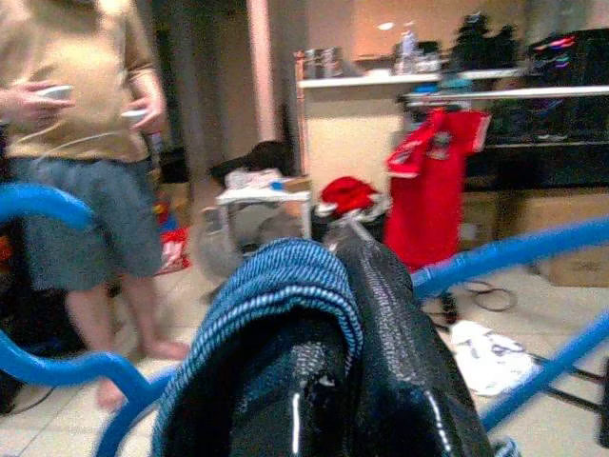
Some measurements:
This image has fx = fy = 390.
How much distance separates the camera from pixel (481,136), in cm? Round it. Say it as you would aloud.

One hundred seven centimetres.

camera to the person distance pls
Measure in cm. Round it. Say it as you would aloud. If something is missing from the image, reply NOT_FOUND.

One hundred three centimetres.

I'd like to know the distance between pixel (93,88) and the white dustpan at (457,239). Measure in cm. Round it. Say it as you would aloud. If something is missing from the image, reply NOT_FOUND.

NOT_FOUND

